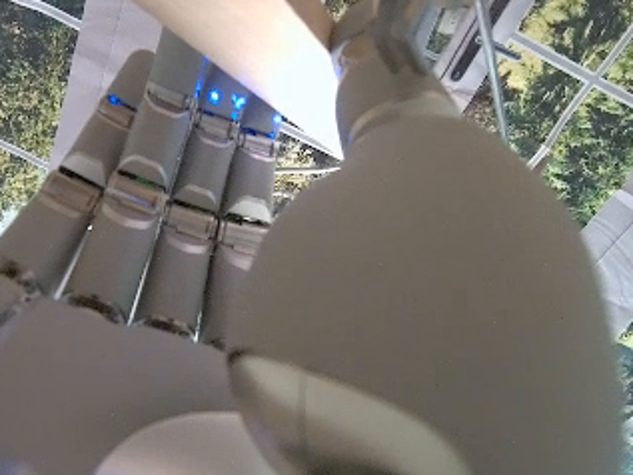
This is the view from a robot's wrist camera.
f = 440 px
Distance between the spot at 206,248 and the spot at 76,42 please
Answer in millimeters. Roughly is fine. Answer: About 517 millimetres
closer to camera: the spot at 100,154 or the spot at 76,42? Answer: The spot at 100,154
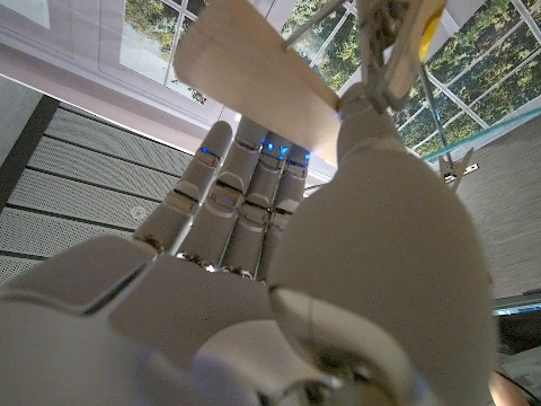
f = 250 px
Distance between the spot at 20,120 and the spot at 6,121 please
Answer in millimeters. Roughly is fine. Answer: About 94 millimetres
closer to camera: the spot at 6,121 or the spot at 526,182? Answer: The spot at 6,121
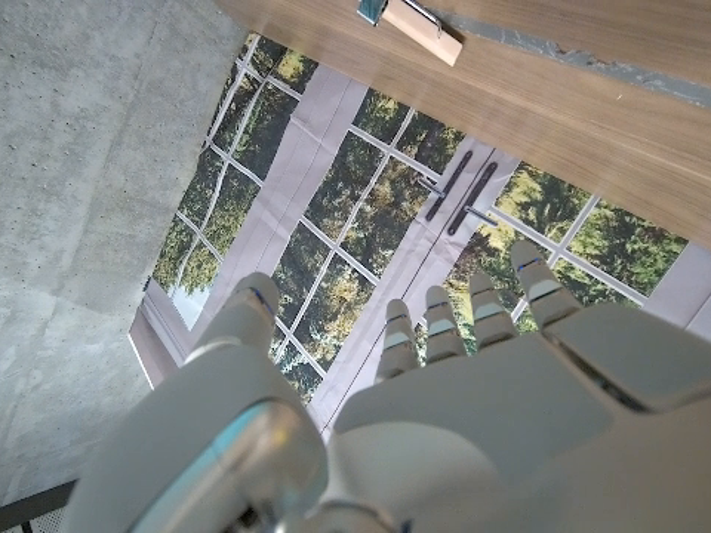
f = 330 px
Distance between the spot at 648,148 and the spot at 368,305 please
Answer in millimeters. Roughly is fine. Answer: About 421 millimetres
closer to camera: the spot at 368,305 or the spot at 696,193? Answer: The spot at 696,193
